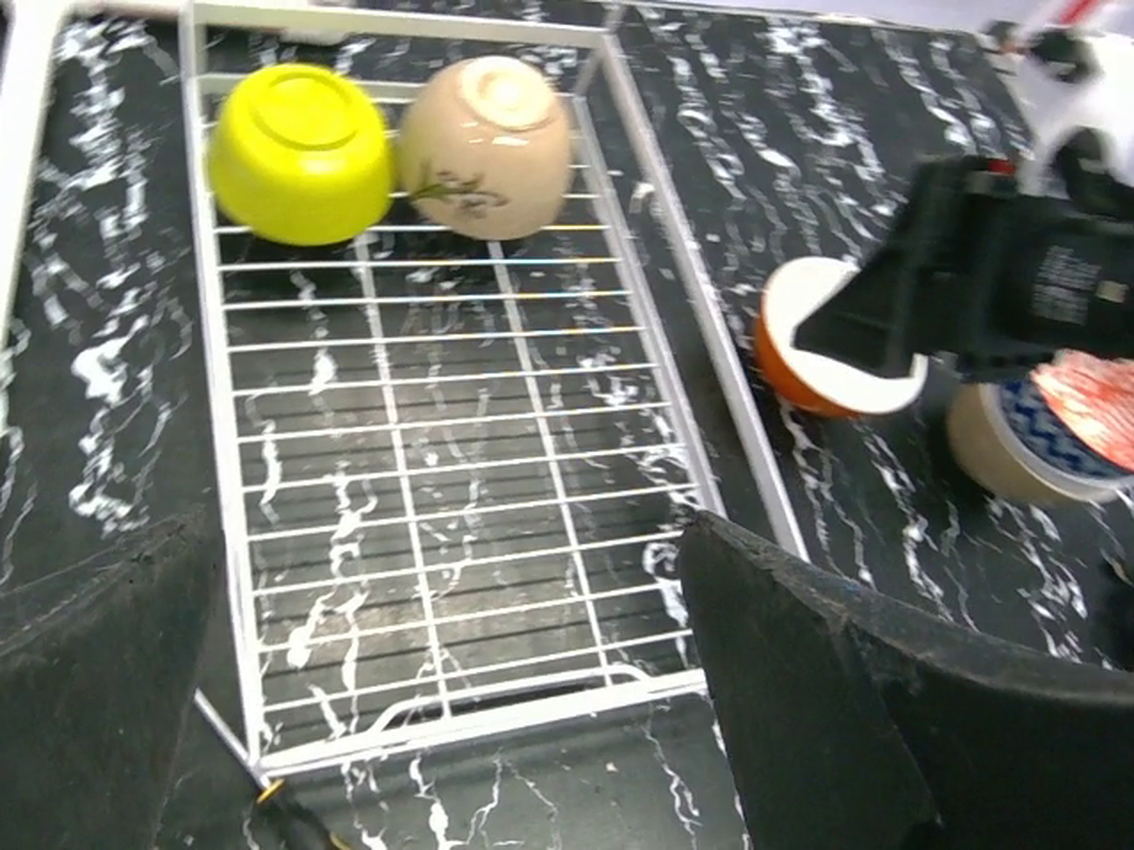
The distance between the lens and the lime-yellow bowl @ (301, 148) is 41.3 cm.
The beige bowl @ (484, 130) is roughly 10.2 cm across.
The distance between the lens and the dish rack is 46.5 cm.
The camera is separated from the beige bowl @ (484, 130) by 43.5 cm.
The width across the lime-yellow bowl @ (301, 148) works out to 10.3 cm.
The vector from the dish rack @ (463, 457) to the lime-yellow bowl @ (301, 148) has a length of 19.7 cm.
